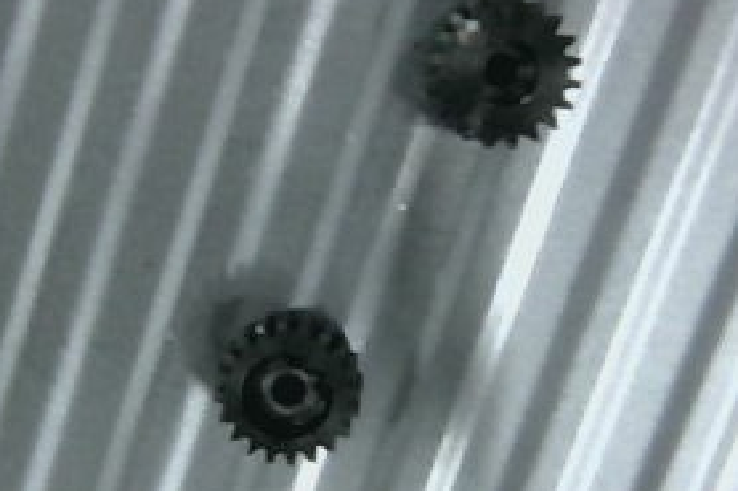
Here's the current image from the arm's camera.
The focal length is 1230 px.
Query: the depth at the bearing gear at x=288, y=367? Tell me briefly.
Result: The distance between the lens and the bearing gear at x=288, y=367 is 180 millimeters.
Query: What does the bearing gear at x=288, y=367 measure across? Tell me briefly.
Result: The width across the bearing gear at x=288, y=367 works out to 20 millimeters.
